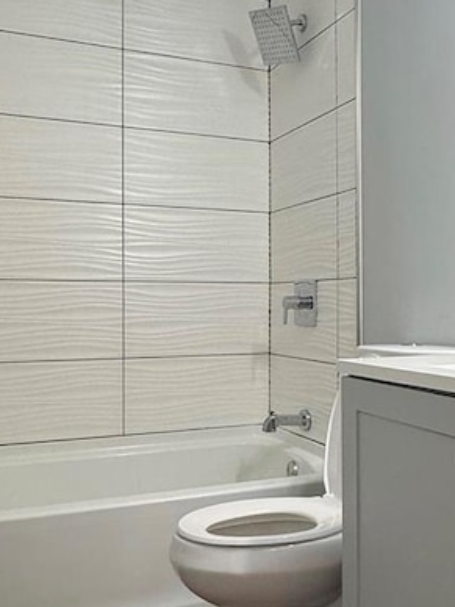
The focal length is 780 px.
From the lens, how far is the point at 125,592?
2.30 m

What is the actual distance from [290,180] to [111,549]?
1417 mm

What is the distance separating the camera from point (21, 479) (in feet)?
8.92

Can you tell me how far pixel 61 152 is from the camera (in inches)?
111

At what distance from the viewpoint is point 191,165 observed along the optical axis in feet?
9.82

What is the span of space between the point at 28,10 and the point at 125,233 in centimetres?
84

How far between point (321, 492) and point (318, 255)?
31.1 inches

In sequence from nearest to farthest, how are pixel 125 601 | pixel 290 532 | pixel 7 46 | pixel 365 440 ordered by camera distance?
pixel 365 440
pixel 290 532
pixel 125 601
pixel 7 46

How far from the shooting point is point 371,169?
2.31 meters

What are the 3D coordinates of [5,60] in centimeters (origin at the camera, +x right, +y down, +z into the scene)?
(-75, -84, 275)

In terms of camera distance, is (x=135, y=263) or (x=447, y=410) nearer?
(x=447, y=410)

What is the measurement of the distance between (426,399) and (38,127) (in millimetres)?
1984

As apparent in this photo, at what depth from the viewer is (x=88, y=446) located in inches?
113

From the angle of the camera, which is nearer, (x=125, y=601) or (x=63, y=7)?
(x=125, y=601)

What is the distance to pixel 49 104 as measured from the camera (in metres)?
2.81

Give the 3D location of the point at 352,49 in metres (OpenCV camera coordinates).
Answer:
(0.40, -0.81, 2.40)

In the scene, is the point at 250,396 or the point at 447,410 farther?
the point at 250,396

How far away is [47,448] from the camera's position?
283cm

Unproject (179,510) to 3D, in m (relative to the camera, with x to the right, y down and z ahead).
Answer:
(-0.13, 0.60, 2.35)

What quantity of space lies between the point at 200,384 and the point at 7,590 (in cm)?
105

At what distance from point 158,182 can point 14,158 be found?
505 millimetres

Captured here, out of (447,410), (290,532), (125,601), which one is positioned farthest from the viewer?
(125,601)

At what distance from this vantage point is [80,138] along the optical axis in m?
2.85
